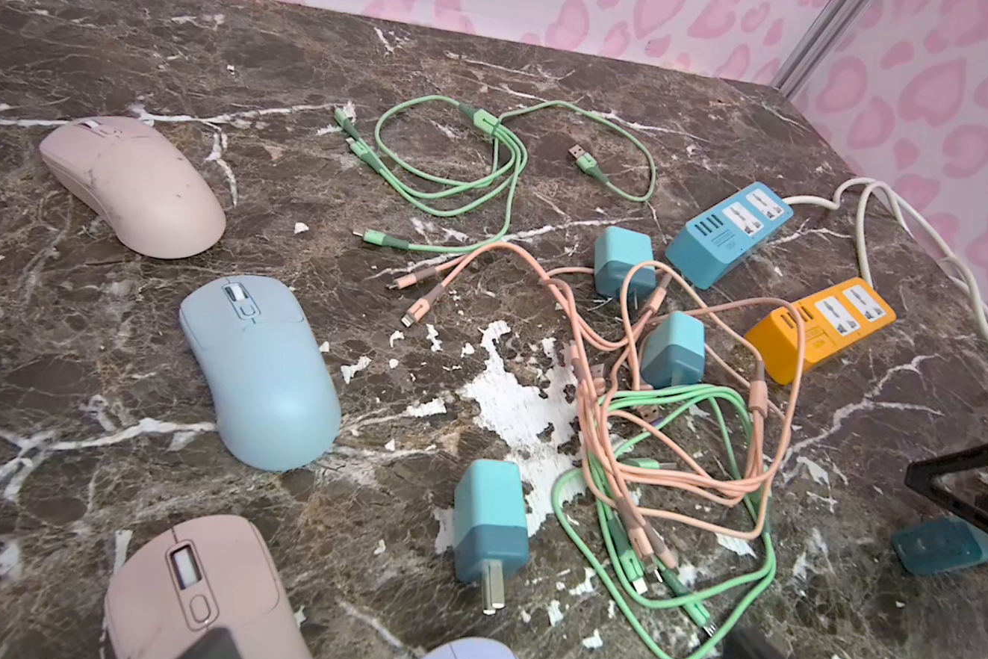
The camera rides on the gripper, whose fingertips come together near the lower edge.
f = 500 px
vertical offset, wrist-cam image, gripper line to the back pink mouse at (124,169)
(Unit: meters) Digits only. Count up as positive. 0.054
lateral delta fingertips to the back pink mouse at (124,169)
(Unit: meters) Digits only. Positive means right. -0.197
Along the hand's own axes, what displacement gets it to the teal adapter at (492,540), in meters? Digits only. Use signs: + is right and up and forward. (0.006, -0.078, 0.106)
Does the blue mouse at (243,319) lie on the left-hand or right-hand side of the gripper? left
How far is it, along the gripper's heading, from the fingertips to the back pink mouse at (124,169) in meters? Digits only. 0.233
